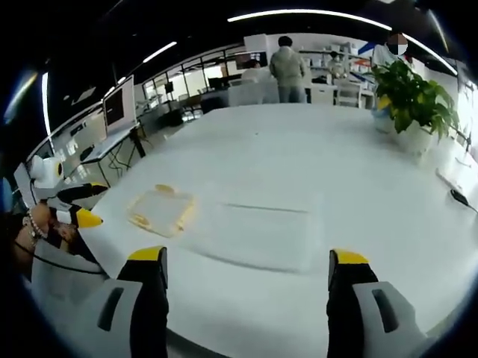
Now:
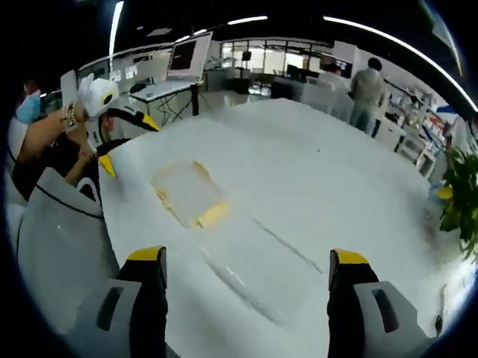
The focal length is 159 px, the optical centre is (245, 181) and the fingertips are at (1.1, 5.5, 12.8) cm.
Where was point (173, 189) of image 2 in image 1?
[148, 212]
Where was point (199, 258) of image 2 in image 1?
[193, 253]
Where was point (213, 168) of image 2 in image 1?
[175, 184]
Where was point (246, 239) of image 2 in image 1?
[225, 220]
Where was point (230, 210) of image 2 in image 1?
[202, 206]
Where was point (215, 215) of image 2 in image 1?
[190, 215]
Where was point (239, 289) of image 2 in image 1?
[242, 262]
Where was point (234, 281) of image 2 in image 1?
[235, 258]
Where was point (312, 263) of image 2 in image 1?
[300, 211]
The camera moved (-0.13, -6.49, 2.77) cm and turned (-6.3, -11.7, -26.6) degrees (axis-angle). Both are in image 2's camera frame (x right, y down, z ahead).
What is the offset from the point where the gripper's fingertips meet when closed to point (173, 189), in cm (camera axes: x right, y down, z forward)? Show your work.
Match in image 1: (148, 212)
Lens distortion: too large to triangulate
Depth ≈ 30.7 cm
Right of the camera ≈ -14.9 cm
Down from the camera ≈ 1.8 cm
From the fingertips = (right, down, depth) - fingertips = (-14.9, 1.8, 30.7) - (1.1, 5.5, 12.8) = (-16.0, -3.7, 17.9) cm
Is that point where the fingertips would close? no
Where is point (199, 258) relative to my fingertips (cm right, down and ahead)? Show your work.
Match in image 1: (193, 253)
Lens distortion: too large to triangulate
Depth ≈ 21.1 cm
Right of the camera ≈ -6.8 cm
Down from the camera ≈ 11.6 cm
From the fingertips = (right, down, depth) - fingertips = (-6.8, 11.6, 21.1) - (1.1, 5.5, 12.8) = (-7.9, 6.1, 8.3) cm
Is that point where the fingertips would close? no
